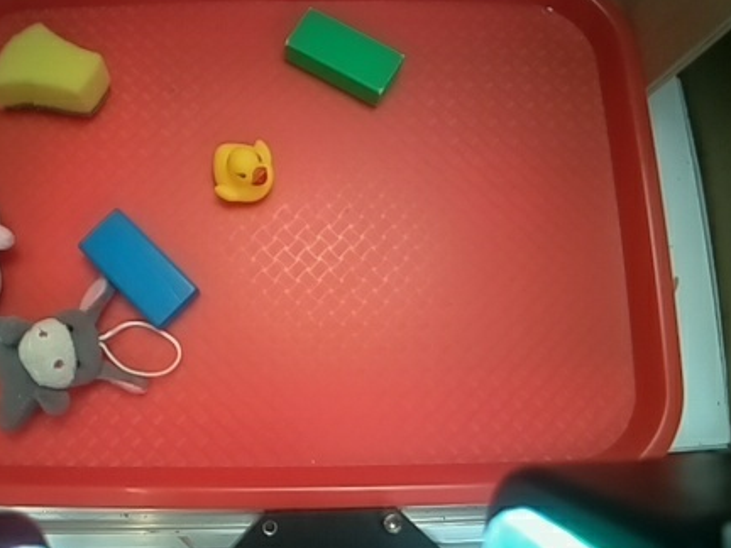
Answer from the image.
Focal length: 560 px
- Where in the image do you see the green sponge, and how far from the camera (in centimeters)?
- (48, 71), 26.9 centimetres
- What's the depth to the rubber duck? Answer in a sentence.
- The rubber duck lies at roughly 27.9 centimetres from the camera.
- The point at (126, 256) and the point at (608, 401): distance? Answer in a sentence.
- The point at (126, 256) and the point at (608, 401) sit about 25.7 centimetres from each other.
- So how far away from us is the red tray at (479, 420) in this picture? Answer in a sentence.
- The estimated depth of the red tray at (479, 420) from the camera is 28.8 centimetres.
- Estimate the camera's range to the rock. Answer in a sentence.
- I don't see any rock in this image.
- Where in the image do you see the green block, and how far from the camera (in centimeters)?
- (344, 58), 30.6 centimetres
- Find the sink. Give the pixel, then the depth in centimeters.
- I can't tell, because I don't see any sink.
